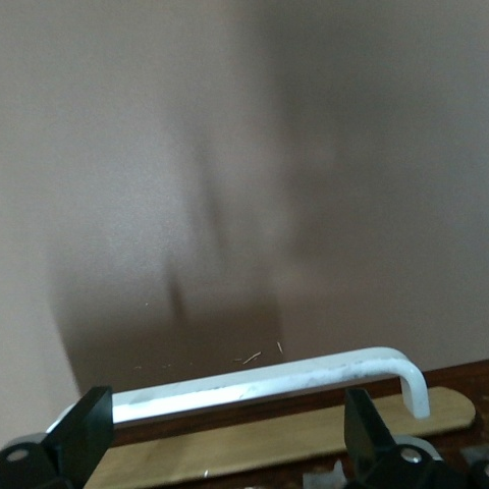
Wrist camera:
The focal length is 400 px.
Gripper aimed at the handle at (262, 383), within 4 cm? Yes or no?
yes
